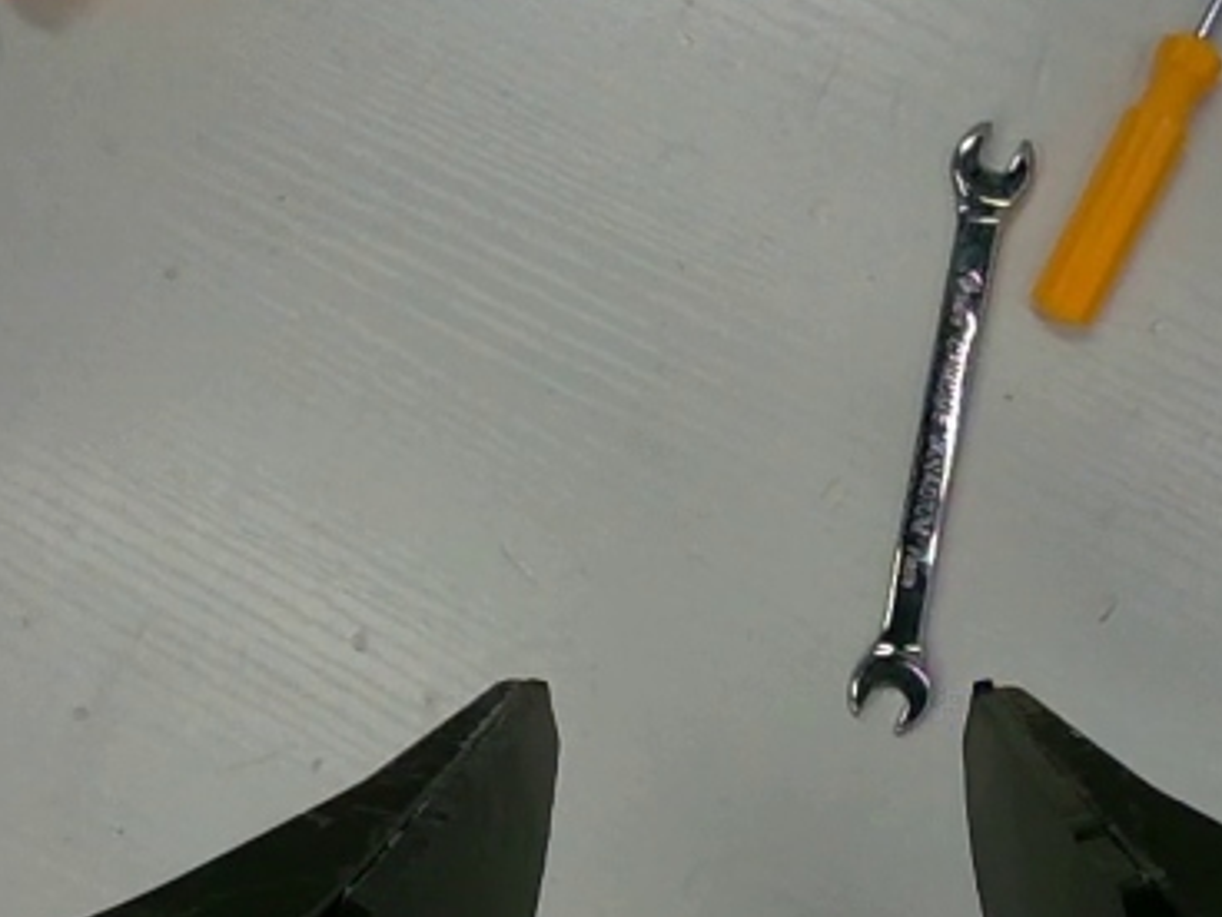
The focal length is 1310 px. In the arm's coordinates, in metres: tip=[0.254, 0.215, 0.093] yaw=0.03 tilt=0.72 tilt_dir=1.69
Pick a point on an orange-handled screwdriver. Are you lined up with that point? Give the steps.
Orange-handled screwdriver: at (1137, 167)
Spot straight below the gripper: (797, 576)
Error right in the picture: about 0.057 m
Error up in the picture: about 0.070 m
Picture right, in the arm's axes = (cos(yaw), sin(yaw)) = (cos(0.03), sin(0.03)) = (1.000, 0.030)
Picture up, in the arm's axes = (-sin(yaw), cos(yaw)) = (-0.030, 1.000)
Move = error right * picture right + error up * picture up = 0.057 * (1.000, 0.030) + 0.070 * (-0.030, 1.000) = (0.055, 0.072) m
Target = tip + move = (0.254, 0.215) + (0.055, 0.072) = (0.309, 0.287) m
Length of the move = sqrt(0.055^2 + 0.072^2) = 0.091 m
Lined up (within 0.02 m)? 0.091 >= 0.02, so no
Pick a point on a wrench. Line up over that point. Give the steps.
Wrench: at (891, 666)
Spot straight below the gripper: (797, 576)
Error right in the picture: about 0.018 m
Error up in the picture: about -0.017 m
Picture right, in the arm's axes = (cos(yaw), sin(yaw)) = (cos(0.03), sin(0.03)) = (1.000, 0.030)
Picture up, in the arm's axes = (-sin(yaw), cos(yaw)) = (-0.030, 1.000)
Move = error right * picture right + error up * picture up = 0.018 * (1.000, 0.030) + (-0.017) * (-0.030, 1.000) = (0.019, -0.016) m
Target = tip + move = (0.254, 0.215) + (0.019, -0.016) = (0.273, 0.199) m
Length of the move = sqrt(0.019^2 + (-0.016)^2) = 0.025 m
Lined up before moving (within 0.02 m)? 0.025 >= 0.02, so no
